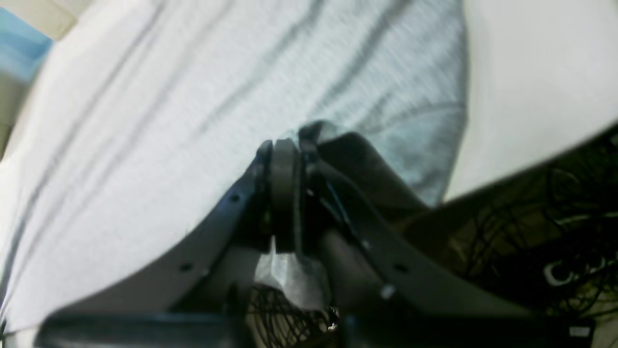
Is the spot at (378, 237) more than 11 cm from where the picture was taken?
no

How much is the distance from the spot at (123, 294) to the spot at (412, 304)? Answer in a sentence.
As the crow flies, the spot at (123, 294) to the spot at (412, 304) is 5.4 cm.

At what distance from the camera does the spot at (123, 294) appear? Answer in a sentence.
The camera depth at the spot at (123, 294) is 5.0 cm.

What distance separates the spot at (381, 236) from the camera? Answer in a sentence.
The depth of the spot at (381, 236) is 6.8 cm.

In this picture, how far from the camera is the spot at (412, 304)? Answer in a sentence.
Measured from the camera, the spot at (412, 304) is 4.9 cm away.

